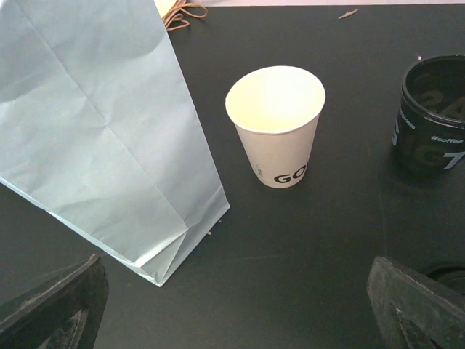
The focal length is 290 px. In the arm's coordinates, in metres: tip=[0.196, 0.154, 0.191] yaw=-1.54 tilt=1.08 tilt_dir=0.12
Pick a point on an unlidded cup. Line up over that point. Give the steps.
Unlidded cup: pixel (275, 105)
Going straight down, the gripper lands at: (274, 337)
Gap right in the picture ≈ 0.023 m
Gap up in the picture ≈ 0.203 m
Picture right, in the arm's axes = (cos(yaw), sin(yaw)) = (cos(-1.54), sin(-1.54)) = (0.031, -1.000)
Picture up, in the arm's axes = (-sin(yaw), cos(yaw)) = (1.000, 0.031)
Move = gap right × picture right + gap up × picture up = 0.023 × (0.031, -1.000) + 0.203 × (1.000, 0.031) = (0.204, -0.017) m
Target = tip + move = (0.196, 0.154) + (0.204, -0.017) = (0.400, 0.137) m
Distance to move = √(0.204² + (-0.017)²) = 0.205 m
Lined up before the move (within 0.02 m)? 0.205 ≥ 0.02, so no
